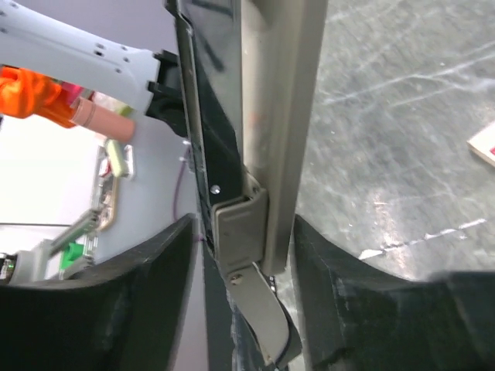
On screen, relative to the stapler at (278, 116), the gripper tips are lower.
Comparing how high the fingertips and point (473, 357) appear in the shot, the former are higher.
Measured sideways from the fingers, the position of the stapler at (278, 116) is 0.5 in right.
